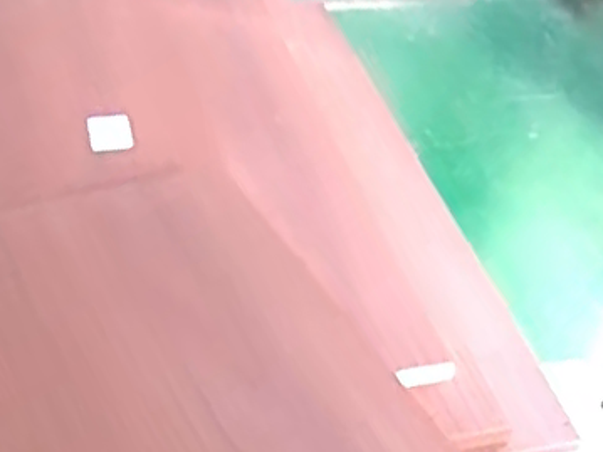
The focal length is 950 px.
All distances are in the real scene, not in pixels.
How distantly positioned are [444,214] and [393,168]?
3.61 inches

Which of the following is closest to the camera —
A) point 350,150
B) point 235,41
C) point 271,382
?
point 271,382

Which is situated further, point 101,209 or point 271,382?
point 101,209

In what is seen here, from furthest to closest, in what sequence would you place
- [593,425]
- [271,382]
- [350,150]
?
[593,425] → [350,150] → [271,382]

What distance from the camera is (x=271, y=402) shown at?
2.429 ft

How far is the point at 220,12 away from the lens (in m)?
1.310

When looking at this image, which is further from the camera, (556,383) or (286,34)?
(556,383)

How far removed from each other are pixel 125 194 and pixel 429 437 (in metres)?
0.411

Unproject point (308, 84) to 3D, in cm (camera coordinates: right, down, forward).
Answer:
(0.8, -17.4, 117.0)

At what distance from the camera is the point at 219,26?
1.279m

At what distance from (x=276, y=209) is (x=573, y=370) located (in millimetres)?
1178

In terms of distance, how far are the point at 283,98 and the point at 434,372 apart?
45.8cm

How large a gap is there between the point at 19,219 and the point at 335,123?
0.384 metres

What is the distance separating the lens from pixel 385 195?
1053mm

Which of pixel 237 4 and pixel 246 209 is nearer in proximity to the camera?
pixel 246 209

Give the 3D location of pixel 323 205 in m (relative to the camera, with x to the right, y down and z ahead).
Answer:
(0.024, -0.022, 1.052)

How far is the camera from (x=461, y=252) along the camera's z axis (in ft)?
3.254

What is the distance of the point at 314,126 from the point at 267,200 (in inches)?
4.99

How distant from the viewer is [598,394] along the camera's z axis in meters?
1.965

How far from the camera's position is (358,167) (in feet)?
3.553

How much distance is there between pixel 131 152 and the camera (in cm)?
104.0

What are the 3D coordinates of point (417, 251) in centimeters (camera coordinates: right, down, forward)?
(12.3, 2.7, 100.9)

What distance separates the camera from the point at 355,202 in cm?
105.3
